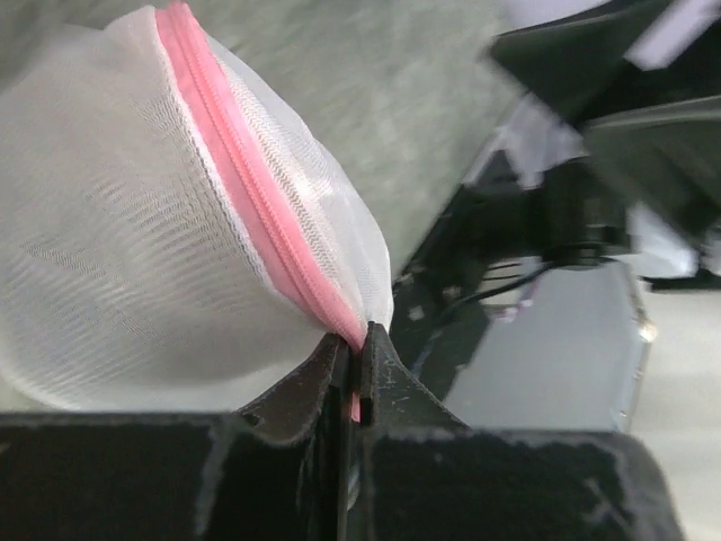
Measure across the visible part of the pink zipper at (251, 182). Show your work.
Physical size: about 1.1 cm
Opposite edges: (228, 196), (269, 173)
Size in pixels = sqrt((269 - 228)^2 + (196 - 173)^2) = 47 px
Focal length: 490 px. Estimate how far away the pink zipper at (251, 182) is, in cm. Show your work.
Depth = focal length * physical size / size in pixels = 490 * 1.1 / 47 = 11.5 cm
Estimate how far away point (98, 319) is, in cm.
13.6
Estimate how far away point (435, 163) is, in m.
0.450
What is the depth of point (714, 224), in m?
0.205
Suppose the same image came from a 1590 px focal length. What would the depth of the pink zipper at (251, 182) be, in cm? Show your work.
Depth = focal length * physical size / size in pixels = 1590 * 1.1 / 47 = 37.2 cm
